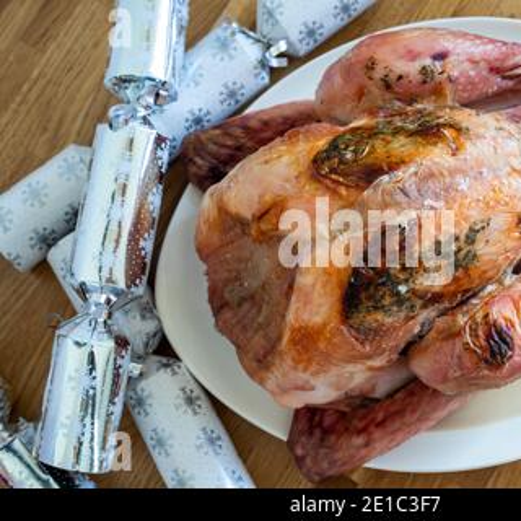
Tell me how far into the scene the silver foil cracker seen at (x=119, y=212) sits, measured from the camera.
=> around 86.4 centimeters
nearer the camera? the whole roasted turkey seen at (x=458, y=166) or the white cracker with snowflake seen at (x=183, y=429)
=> the whole roasted turkey
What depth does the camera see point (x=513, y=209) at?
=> around 78.8 centimeters
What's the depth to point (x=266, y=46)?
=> around 96.6 centimeters
